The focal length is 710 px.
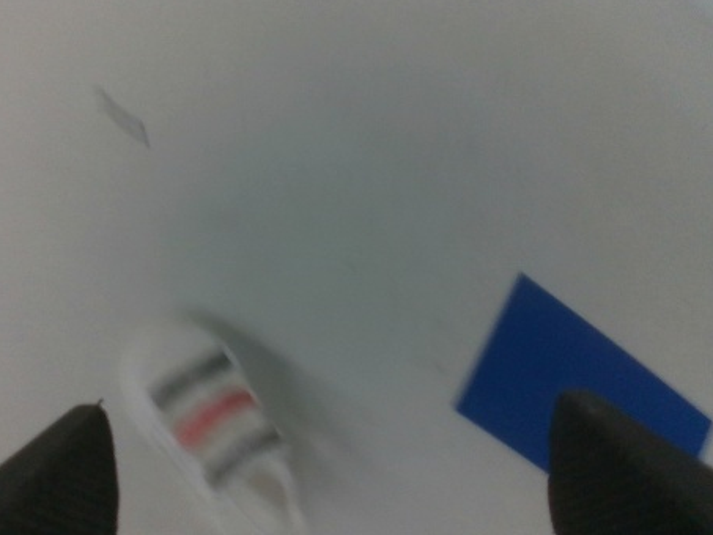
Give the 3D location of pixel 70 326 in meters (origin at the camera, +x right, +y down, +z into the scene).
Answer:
(-0.134, 0.028, 0.327)

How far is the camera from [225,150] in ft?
1.231

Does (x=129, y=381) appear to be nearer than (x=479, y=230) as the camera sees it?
Yes

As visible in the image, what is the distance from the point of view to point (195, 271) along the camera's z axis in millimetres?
358

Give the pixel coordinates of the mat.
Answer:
(581, 381)

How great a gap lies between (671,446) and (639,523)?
0.011 metres

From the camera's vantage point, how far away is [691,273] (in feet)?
1.827

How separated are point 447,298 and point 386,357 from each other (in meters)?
0.056

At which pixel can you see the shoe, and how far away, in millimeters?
(208, 422), 320 millimeters

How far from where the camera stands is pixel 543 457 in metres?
0.448

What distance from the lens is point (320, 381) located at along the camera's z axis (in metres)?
0.379

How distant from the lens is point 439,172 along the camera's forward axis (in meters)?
0.439

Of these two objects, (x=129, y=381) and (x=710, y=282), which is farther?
(x=710, y=282)

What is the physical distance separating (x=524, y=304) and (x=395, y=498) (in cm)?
15.0

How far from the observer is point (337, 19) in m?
0.417

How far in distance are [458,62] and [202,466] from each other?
297 millimetres

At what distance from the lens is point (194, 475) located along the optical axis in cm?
31.5

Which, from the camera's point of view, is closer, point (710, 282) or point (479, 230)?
point (479, 230)

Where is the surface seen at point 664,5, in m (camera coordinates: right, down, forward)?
(0.238, -0.203, 0.571)
